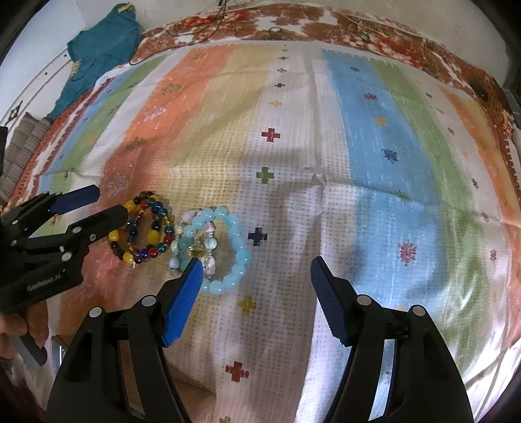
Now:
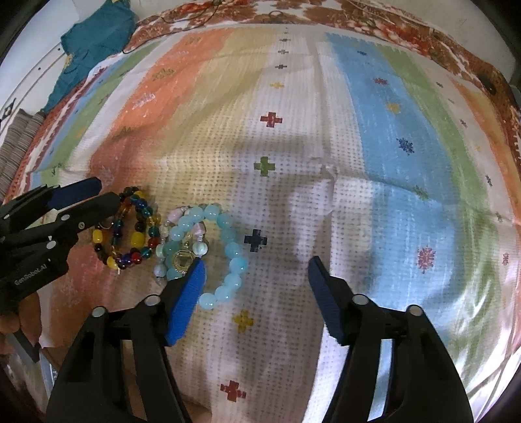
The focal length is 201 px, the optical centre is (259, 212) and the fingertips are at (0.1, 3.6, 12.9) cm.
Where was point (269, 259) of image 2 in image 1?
[269, 252]
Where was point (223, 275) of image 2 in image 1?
[230, 266]
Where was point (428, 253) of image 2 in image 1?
[409, 248]
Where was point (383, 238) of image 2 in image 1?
[366, 234]
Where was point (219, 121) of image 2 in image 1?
[225, 135]
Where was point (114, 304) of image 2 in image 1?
[128, 295]
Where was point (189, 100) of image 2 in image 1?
[197, 115]
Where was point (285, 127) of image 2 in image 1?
[283, 141]
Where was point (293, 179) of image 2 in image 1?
[289, 185]
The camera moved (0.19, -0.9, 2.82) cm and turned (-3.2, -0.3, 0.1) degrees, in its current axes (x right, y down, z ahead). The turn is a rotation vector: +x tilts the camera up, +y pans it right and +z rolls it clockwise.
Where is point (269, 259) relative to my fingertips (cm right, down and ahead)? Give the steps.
Same point in image 1: (269, 252)
Lens distortion: small
With the camera's turn undone = (269, 252) rotated by (3.2, 0.3, -0.1) degrees = (270, 240)
Disparity in y = 240 - 259 = -19 px
Pixels from centre = 240 - 212 = 28 px
Depth = (focal length * move down - pixels from centre * move ahead) / disparity = (201 * (-0.9) - 28 * 2.82) / (-19) = (-180.9 - 78.96) / (-19) = -259.86 / (-19) = 13.7 cm
Right of the camera = (x - centre x) * depth / focal length = (269 - 259) * 13.7 / 201 = 0.7 cm
Down from the camera = (y - centre y) * depth / focal length = (259 - 212) * 13.7 / 201 = 3.2 cm
From the fingertips = (right, down, depth) - fingertips = (0.7, 3.2, 13.7) - (0.1, 3.6, 12.9) = (0.6, -0.4, 0.8) cm
Between the fingers? maybe
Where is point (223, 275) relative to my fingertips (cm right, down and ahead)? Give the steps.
Same point in image 1: (230, 266)
Lens distortion: small
With the camera's turn undone = (230, 266) rotated by (3.2, 0.3, -0.1) degrees = (232, 254)
Disparity in y = 254 - 275 = -21 px
Pixels from centre = 254 - 212 = 42 px
Depth = (focal length * move down - pixels from centre * move ahead) / disparity = (201 * (-0.9) - 42 * 2.82) / (-21) = (-180.9 - 118.44) / (-21) = -299.34 / (-21) = 14.3 cm
Right of the camera ≈ -2.7 cm
Down from the camera ≈ 4.6 cm
From the fingertips = (right, down, depth) - fingertips = (-2.7, 4.6, 14.3) - (0.1, 3.6, 12.9) = (-2.8, 1.0, 1.4) cm
Between the fingers? maybe
